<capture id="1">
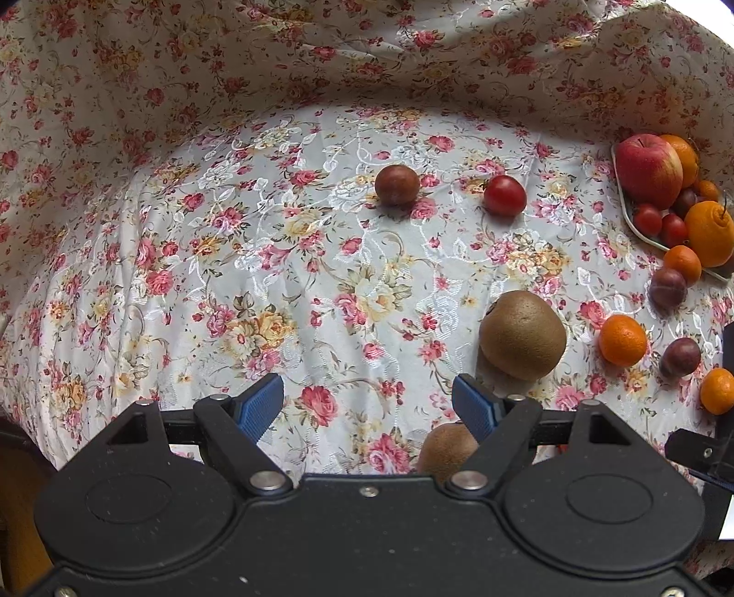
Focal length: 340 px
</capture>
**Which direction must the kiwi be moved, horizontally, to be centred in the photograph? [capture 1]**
left

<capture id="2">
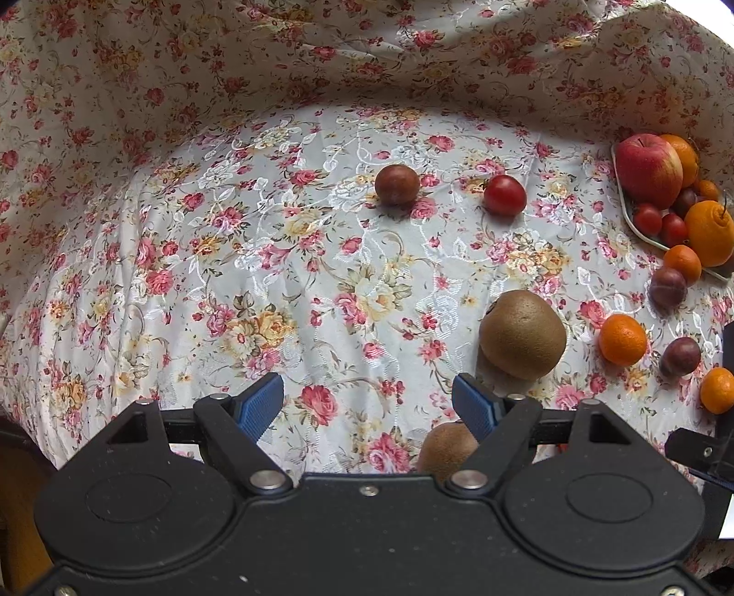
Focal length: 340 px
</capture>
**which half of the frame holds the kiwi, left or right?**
right

